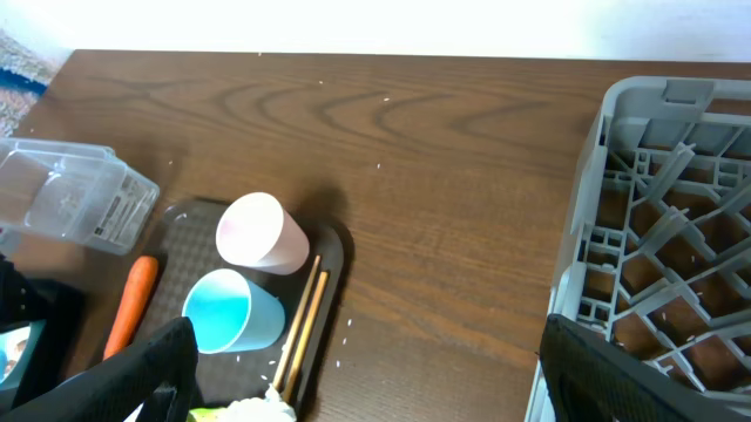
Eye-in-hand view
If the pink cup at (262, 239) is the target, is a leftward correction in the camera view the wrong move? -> No.
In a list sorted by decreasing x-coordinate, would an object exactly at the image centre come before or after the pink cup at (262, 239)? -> Before.
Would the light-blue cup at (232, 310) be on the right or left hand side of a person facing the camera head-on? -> Right.
